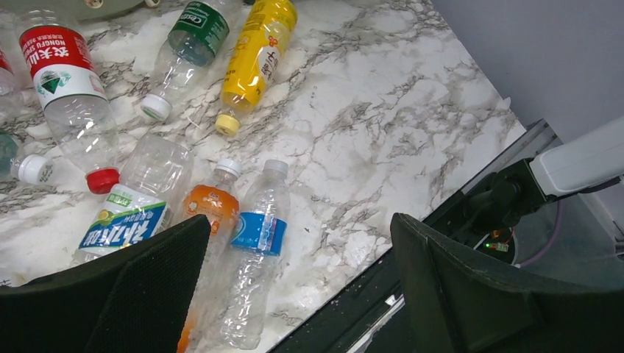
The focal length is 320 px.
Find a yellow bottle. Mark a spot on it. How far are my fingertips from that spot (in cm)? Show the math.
Where the fingertips would meet: pixel (299, 220), depth ≈ 14.9 cm
Yellow bottle: pixel (260, 47), depth ≈ 43.2 cm
Ahead = object depth - fingertip depth = 43.2 - 14.9 = 28.3 cm
Right of the fingertips ≈ -6.6 cm
Down from the fingertips ≈ -19.9 cm
Total distance = √(ahead² + right² + down²) = √(28.3² + (-6.6)² + (-19.9)²) = 35.2 cm
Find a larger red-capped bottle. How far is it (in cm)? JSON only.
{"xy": [55, 49], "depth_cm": 34.5}
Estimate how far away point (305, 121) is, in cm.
49.2
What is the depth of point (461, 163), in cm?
57.1
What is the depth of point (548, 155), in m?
0.397
